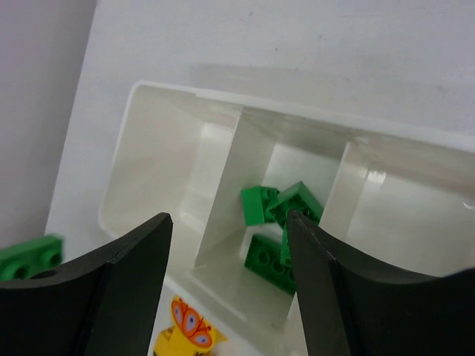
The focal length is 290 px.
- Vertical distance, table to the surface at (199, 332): 2.9 cm.
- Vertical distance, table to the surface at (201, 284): 7.4 cm.
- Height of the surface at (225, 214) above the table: 4.8 cm.
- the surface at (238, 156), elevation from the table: 5.4 cm.
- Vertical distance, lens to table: 23.6 cm.
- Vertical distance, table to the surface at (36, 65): 4.9 cm.
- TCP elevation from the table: 11.8 cm.
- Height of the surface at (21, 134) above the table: 4.9 cm.
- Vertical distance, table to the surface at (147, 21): 0.0 cm.
